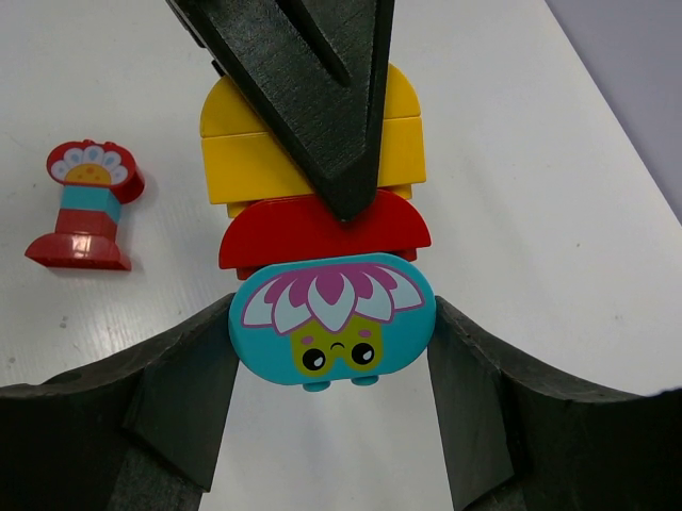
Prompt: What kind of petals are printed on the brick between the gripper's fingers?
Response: Pink and white petals

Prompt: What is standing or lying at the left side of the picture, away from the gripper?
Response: It is a small stack of red and blue toy bricks with a flower printed on one of them.

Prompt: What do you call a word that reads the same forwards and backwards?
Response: A palindrome

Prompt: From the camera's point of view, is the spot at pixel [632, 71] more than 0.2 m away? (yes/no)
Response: Yes

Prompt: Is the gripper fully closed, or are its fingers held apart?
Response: Its fingers are held apart, closed around a toy brick.

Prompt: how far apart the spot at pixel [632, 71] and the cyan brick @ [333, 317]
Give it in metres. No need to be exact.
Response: 0.54 m

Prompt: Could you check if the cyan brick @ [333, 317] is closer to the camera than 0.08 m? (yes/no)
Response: No

